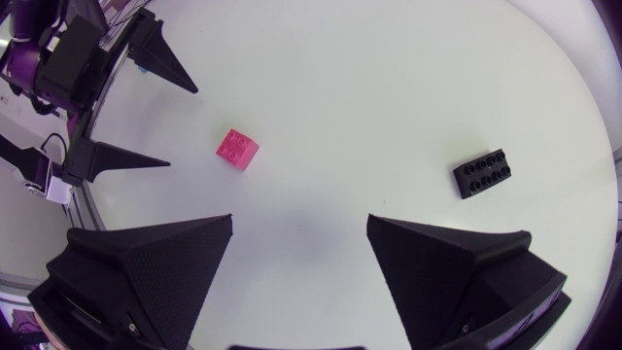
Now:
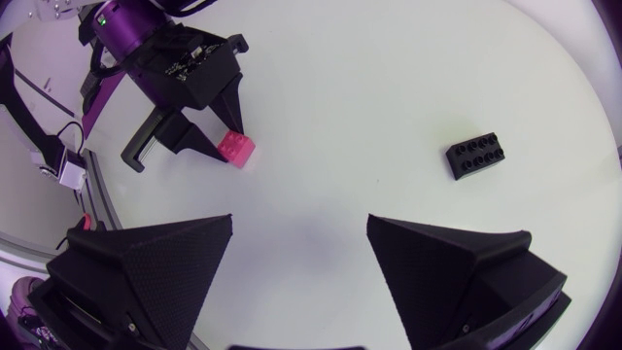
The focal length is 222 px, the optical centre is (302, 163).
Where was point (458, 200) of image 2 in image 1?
[463, 219]
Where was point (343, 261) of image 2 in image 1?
[348, 282]
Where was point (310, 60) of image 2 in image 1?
[310, 63]
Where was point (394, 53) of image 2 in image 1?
[400, 58]
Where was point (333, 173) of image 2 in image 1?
[338, 192]
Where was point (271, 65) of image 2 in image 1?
[267, 67]
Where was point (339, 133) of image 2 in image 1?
[343, 148]
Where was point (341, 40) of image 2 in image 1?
[343, 40]
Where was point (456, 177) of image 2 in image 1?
[463, 196]
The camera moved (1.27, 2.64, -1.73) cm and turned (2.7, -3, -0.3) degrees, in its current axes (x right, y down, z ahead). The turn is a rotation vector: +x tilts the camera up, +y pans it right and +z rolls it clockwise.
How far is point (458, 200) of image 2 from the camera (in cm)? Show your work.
Same point in image 1: (463, 219)
Lens distortion: too large to triangulate
Estimated depth ≈ 17.4 cm
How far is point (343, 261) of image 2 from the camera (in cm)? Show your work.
Same point in image 1: (348, 282)
Lens distortion: too large to triangulate
Estimated depth ≈ 18.4 cm
